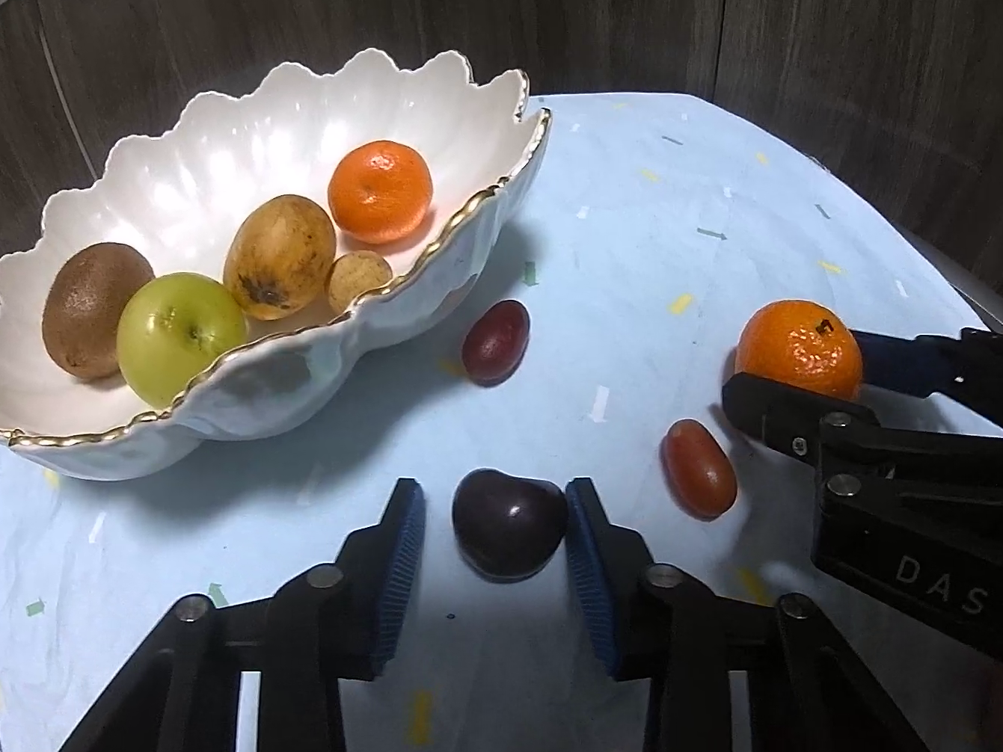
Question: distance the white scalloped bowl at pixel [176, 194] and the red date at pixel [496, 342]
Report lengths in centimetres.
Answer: ~23.9 centimetres

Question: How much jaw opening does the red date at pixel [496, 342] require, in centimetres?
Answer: It measures about 2.0 centimetres.

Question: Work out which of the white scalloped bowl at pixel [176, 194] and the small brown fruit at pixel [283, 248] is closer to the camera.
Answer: The small brown fruit is the nearer one.

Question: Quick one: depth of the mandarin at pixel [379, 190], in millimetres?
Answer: Around 168 millimetres.

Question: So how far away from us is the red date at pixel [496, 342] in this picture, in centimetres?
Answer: Approximately 14.9 centimetres.

